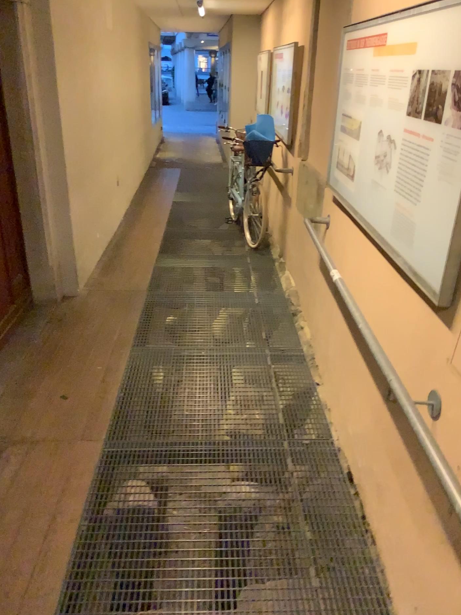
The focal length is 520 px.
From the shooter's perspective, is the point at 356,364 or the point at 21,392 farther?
the point at 21,392

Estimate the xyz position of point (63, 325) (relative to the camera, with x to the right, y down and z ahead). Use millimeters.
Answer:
(-1227, 132, 3829)

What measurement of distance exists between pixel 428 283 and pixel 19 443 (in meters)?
2.09

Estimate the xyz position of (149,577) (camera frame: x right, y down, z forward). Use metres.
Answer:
(-0.31, 1.02, 1.99)

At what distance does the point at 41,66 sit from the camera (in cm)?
355

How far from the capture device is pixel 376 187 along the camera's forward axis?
7.49ft

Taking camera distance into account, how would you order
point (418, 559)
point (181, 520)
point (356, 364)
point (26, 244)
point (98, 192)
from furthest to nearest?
point (98, 192), point (26, 244), point (356, 364), point (181, 520), point (418, 559)

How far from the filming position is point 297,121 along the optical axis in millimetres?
4859

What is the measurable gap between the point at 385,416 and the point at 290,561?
697mm

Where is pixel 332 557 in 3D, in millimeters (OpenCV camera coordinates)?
(409, 1005, 2110)

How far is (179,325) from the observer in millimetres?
3903

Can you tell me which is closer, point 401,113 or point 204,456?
point 401,113

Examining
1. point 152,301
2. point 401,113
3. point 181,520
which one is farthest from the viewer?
point 152,301

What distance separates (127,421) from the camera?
2.84 metres

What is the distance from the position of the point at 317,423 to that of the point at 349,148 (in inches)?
59.8

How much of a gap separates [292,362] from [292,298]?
105 centimetres

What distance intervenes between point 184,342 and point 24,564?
187cm

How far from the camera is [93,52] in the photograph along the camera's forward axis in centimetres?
449

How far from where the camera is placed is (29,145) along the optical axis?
11.9 feet

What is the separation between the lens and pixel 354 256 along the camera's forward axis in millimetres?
2711

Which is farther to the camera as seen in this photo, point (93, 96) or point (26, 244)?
point (93, 96)

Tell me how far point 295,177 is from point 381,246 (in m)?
2.73

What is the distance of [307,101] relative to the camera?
4.57 m
